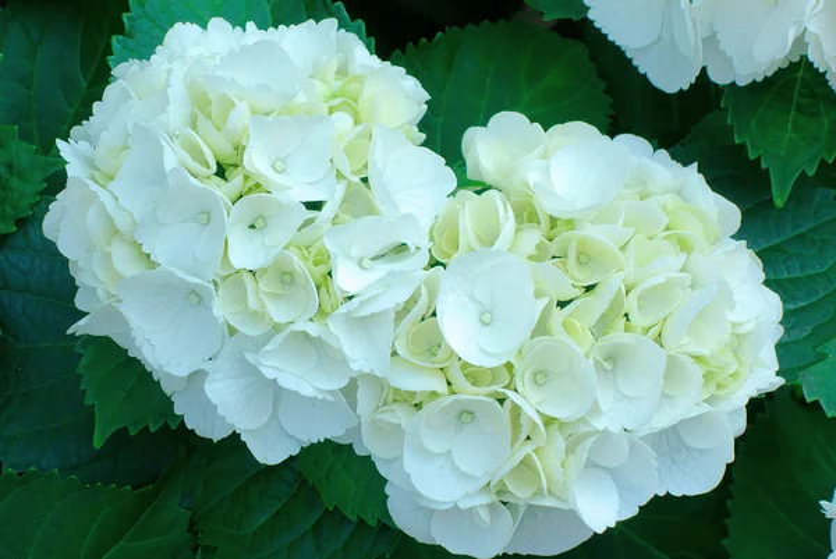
The Euclidean distance from the surface at (146, 287) to the large green leaf at pixel (502, 81) measures 0.200m.
Measured from the camera, the large green leaf at pixel (502, 81) is 0.549m away.
Relative to the camera, the surface at (665, 379) sits at a depth of 0.402m.
The scene depth at the surface at (782, 240) is 0.518m.
The surface at (88, 14) is farther from the camera than the surface at (146, 287) by 0.162m.
The direct distance between the surface at (88, 14) and the surface at (665, 379) works out to 0.287m.
